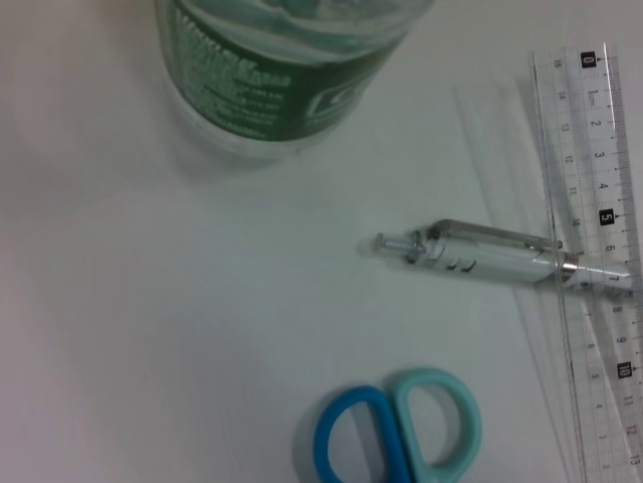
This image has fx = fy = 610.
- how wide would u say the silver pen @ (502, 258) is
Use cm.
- 1.7 cm.
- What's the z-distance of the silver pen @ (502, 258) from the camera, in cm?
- 19.4 cm.
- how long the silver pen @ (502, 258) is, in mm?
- 86 mm.
